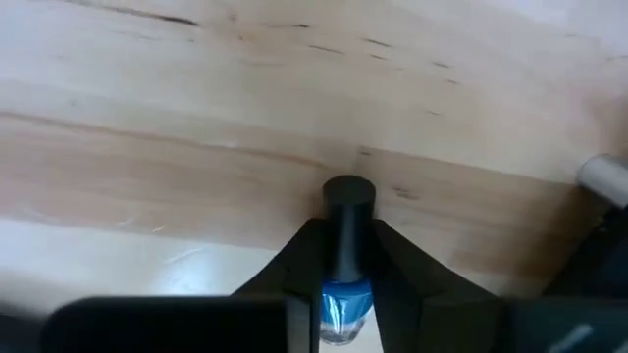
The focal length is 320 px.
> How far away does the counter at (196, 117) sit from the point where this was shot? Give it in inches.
3.3 in.
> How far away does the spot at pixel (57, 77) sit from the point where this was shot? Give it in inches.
3.0 in.
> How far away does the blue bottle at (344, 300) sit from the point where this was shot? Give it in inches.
3.9 in.
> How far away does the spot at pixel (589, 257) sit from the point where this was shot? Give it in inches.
4.2 in.
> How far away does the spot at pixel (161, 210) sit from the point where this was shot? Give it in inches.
3.7 in.
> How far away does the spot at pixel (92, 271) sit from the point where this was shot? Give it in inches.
4.0 in.
